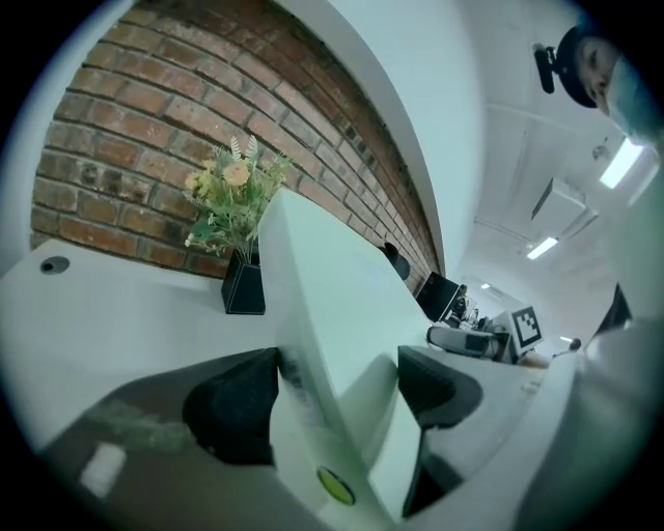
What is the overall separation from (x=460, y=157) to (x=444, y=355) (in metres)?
1.21

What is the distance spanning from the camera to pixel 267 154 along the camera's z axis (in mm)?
306

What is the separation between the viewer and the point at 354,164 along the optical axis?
47.2 centimetres

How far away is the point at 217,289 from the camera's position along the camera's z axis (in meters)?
0.32

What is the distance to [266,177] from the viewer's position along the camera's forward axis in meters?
0.23

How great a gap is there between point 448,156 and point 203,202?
997 mm

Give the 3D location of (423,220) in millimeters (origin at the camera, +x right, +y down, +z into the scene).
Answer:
(651, -349, 1040)

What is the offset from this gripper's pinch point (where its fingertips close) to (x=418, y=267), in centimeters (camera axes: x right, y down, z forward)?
(80.3, -5.7, 131.2)

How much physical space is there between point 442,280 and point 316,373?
182.5 cm

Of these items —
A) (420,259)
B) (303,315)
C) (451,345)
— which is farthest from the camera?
(420,259)

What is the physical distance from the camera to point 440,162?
55.4 centimetres

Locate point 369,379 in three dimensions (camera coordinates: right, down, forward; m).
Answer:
(0.020, 0.064, 0.077)

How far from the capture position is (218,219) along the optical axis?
0.753 feet

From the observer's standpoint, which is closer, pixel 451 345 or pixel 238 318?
pixel 451 345

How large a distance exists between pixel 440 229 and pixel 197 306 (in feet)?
4.29

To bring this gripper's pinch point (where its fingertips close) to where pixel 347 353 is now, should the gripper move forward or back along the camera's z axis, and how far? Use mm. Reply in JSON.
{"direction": "back", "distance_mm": 32}

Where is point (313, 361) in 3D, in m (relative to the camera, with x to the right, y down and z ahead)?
(-0.010, 0.045, 0.067)

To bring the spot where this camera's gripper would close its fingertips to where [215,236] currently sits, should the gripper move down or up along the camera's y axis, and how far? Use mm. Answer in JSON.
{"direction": "up", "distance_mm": 107}

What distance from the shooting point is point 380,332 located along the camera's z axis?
108 millimetres

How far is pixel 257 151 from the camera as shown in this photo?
29.0cm

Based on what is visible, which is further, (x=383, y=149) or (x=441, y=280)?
(x=441, y=280)

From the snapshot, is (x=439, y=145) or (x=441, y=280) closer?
(x=439, y=145)

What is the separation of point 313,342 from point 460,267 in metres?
4.73

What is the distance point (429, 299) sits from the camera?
1.51 meters

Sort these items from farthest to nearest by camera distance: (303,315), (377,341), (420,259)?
(420,259) > (377,341) > (303,315)

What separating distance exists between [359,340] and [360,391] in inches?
1.19

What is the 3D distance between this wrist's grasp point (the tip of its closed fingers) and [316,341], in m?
0.05
